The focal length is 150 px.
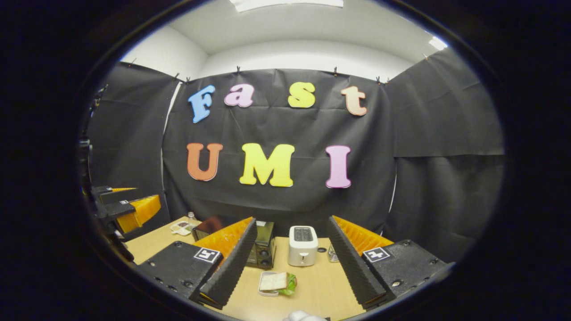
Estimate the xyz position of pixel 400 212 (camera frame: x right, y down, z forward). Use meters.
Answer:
(0.722, 0.352, 0.660)

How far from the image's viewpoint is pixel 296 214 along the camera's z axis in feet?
2.829

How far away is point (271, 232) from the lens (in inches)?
21.00

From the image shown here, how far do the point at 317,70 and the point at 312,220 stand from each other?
50.36 inches

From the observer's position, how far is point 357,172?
0.856 metres

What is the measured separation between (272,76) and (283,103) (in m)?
0.306

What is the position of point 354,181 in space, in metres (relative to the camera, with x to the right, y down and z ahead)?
(0.428, 0.128, 0.851)

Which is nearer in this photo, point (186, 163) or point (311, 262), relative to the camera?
point (311, 262)

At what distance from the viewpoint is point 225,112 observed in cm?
92.5

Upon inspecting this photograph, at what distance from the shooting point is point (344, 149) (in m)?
0.861

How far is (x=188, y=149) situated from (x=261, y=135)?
1.973ft

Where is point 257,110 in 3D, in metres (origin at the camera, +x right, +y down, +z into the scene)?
(-0.213, -0.424, 0.918)

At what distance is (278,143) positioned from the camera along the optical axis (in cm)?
91.2

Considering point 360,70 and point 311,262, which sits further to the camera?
point 360,70

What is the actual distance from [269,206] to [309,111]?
0.760 metres

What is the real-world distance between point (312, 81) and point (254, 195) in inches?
40.57

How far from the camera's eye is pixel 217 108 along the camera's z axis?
0.922 metres

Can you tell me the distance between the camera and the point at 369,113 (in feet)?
2.838

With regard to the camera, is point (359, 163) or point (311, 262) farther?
point (359, 163)

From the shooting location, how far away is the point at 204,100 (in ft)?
2.917

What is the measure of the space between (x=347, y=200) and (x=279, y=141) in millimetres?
621
